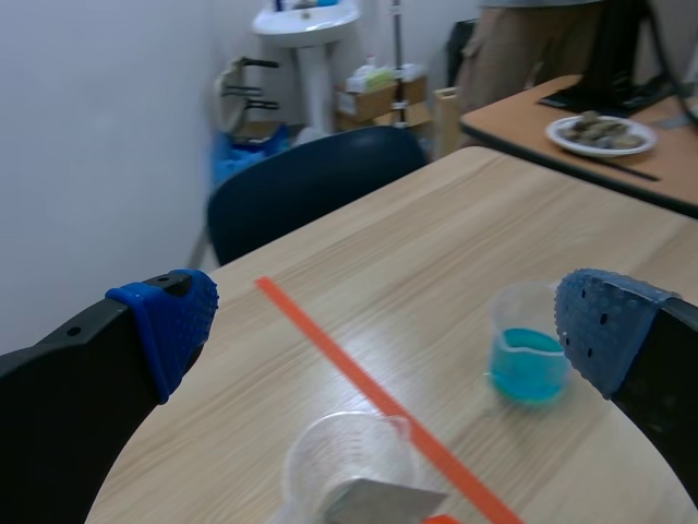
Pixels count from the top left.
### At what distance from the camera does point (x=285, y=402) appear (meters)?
0.447 m

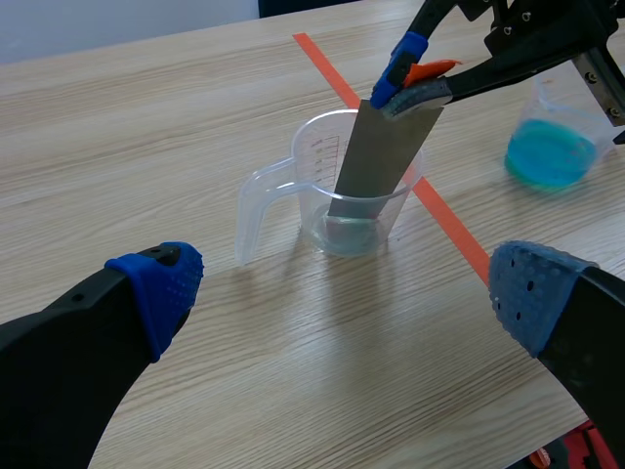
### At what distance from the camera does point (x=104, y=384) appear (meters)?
0.082 m

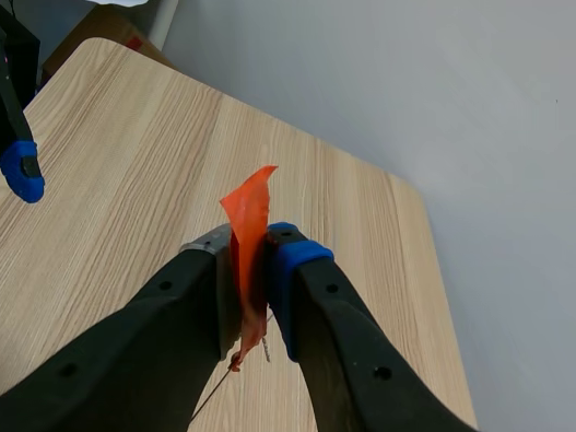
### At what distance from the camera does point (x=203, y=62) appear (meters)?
0.972 m

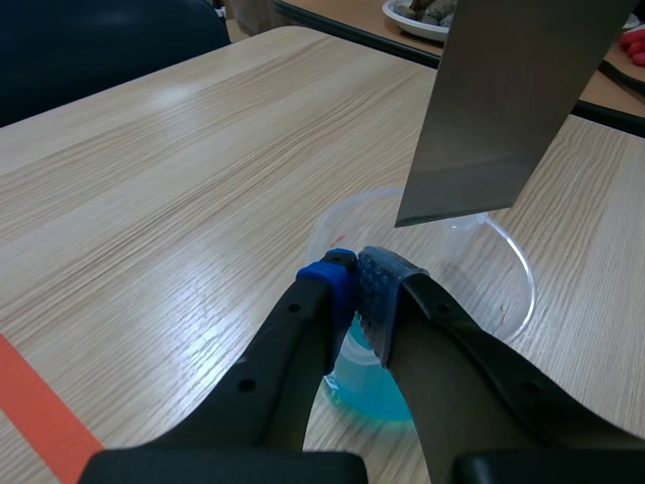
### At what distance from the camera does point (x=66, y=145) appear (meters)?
0.352 m

